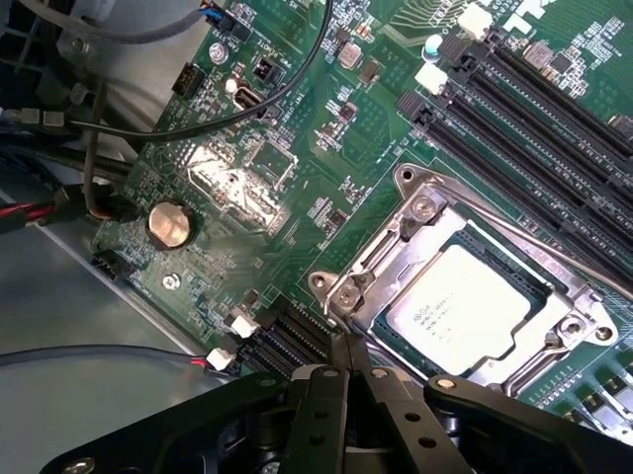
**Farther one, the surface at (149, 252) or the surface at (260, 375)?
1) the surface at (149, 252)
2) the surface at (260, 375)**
1)

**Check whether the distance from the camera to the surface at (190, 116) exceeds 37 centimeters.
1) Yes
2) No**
2)

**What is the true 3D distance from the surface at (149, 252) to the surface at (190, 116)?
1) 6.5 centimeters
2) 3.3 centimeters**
1)

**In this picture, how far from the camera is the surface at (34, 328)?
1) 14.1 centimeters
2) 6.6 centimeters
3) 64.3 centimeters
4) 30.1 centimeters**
1)

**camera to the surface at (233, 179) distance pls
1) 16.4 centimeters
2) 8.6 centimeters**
1)

